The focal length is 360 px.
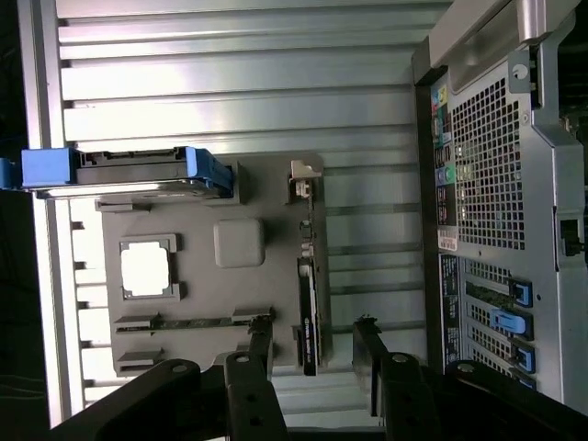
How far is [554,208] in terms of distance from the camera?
0.194 m

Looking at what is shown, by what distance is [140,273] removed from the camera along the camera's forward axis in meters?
0.339

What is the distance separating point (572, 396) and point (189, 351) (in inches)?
11.91

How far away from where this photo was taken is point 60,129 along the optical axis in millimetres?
356

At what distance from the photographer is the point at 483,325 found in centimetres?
31.1

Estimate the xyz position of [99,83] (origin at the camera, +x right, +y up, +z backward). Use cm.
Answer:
(-19.3, 14.2, -35.7)

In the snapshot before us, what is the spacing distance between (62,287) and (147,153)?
0.239 meters

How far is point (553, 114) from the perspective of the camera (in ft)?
0.680

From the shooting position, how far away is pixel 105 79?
35.7cm

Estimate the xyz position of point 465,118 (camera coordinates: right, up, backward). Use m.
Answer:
(0.136, 0.084, -0.283)

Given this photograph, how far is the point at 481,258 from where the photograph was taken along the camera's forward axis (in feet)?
0.889

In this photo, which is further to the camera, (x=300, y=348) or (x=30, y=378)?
(x=30, y=378)

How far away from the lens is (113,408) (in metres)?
0.081

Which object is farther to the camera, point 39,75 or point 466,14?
point 39,75

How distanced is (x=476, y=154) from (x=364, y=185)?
11.3cm

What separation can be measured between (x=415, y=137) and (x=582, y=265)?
19.4cm

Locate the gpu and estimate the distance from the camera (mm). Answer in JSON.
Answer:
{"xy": [309, 293], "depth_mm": 281}

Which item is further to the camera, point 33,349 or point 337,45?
point 33,349
